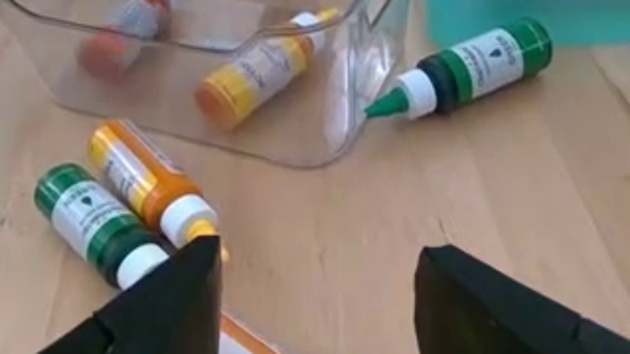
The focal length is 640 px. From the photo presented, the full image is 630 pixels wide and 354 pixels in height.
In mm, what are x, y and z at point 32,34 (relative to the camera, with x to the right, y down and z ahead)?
(-173, -87, 378)

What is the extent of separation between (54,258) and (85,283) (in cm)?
2.9

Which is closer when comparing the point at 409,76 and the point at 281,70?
the point at 281,70

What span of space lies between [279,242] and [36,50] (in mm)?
200

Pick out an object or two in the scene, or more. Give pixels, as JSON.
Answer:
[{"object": "clear bowl", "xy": [230, 40]}]

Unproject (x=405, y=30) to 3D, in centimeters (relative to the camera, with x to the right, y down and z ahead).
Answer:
(6.2, -10.1, 44.6)

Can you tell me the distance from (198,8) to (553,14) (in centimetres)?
26.4

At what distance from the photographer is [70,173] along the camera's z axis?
35.1cm

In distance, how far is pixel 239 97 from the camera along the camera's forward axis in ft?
1.16

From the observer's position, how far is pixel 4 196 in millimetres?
387

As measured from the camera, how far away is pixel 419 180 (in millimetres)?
366

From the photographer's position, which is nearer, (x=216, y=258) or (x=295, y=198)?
(x=216, y=258)

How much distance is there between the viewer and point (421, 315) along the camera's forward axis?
103 mm

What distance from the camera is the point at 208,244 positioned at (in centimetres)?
10.1

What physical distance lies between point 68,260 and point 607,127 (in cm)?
31.6

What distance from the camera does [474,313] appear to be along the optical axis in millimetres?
83

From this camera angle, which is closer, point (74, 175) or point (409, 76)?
point (74, 175)

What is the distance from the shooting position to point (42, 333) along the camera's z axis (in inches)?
12.57
